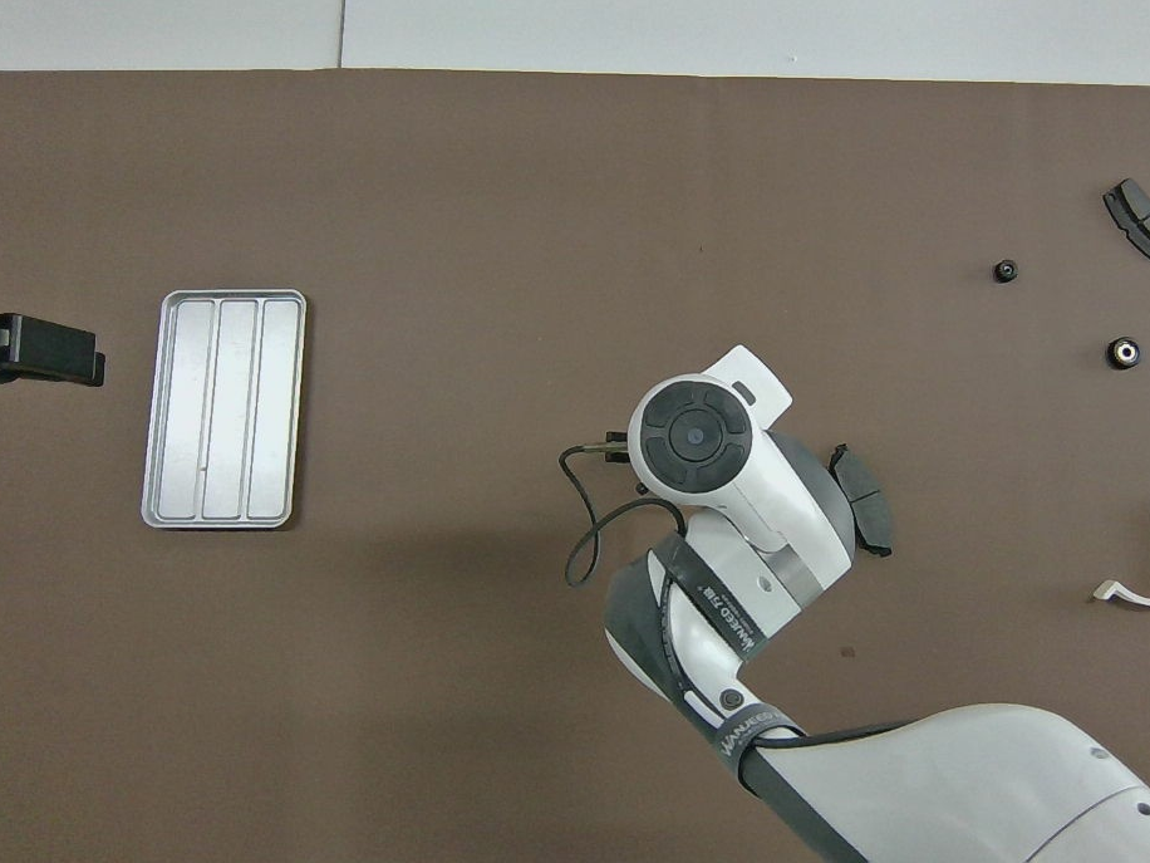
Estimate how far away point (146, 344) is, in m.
0.883
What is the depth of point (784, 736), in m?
0.480
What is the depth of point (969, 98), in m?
0.927
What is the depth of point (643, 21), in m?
0.942
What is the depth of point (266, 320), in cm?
88.6
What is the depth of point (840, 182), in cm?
92.0
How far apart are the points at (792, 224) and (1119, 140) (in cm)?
36.6
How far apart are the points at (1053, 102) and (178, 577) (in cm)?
102.9
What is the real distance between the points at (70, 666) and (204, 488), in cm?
20.7
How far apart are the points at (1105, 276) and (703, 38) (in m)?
0.499
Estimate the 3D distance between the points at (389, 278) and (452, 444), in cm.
18.6
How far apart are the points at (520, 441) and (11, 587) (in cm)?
51.8
